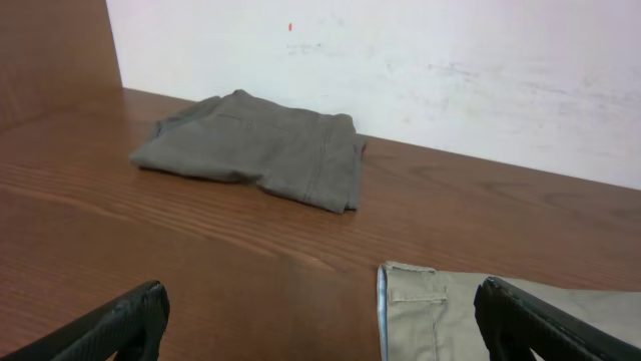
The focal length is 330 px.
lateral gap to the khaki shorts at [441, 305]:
right by 10.0 centimeters
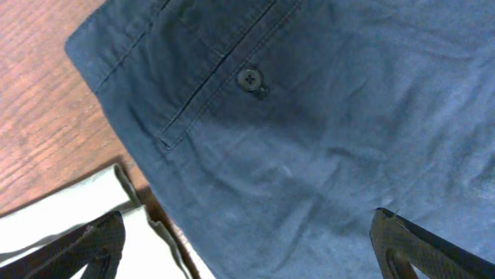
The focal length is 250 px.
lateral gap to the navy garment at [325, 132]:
right by 5.1 centimeters
